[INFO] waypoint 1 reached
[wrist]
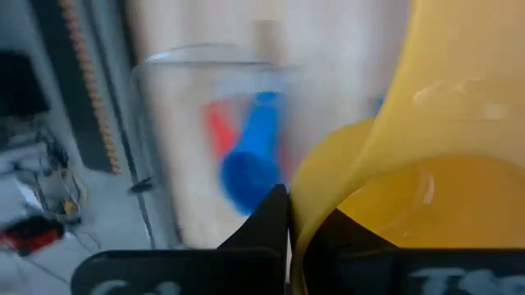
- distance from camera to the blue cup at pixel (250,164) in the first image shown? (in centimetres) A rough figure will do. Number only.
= 34
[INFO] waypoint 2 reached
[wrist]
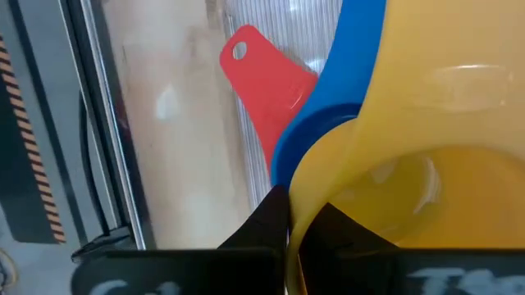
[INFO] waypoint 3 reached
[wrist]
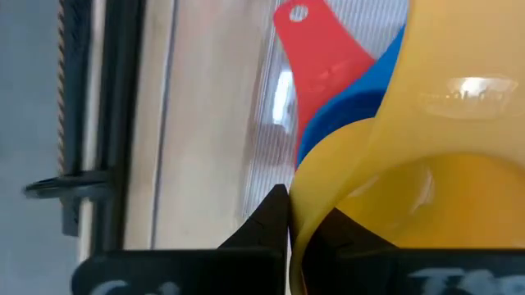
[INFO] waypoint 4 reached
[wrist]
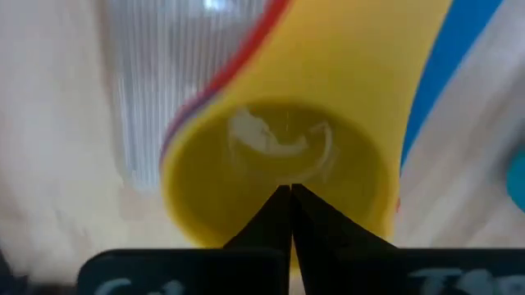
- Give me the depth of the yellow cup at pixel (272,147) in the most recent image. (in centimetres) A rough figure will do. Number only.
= 15
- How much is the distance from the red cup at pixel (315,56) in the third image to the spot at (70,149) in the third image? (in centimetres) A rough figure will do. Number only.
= 21
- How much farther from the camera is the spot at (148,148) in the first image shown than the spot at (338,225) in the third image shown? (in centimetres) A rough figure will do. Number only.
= 37
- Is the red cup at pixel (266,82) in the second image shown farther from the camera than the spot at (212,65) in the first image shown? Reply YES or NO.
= NO
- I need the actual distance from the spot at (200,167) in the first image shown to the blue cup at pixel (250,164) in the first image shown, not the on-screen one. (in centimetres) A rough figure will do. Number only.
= 11
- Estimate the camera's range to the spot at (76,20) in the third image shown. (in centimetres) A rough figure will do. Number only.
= 20
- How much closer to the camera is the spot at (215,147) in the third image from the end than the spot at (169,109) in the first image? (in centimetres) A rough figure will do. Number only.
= 19
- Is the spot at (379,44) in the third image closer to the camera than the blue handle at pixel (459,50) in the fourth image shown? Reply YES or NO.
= NO
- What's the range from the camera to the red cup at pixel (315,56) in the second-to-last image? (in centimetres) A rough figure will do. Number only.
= 18
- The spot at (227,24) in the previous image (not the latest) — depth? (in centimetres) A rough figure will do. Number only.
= 19
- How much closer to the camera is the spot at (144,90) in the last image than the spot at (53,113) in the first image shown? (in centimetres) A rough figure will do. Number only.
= 42
